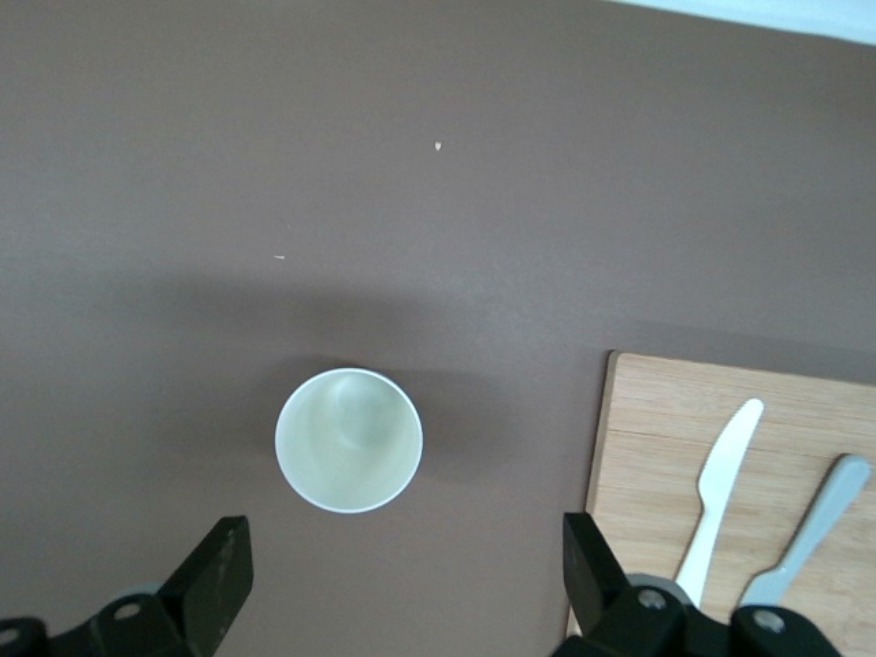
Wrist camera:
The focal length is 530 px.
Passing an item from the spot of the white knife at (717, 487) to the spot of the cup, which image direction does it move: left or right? left
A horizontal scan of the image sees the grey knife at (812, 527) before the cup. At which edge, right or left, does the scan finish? left
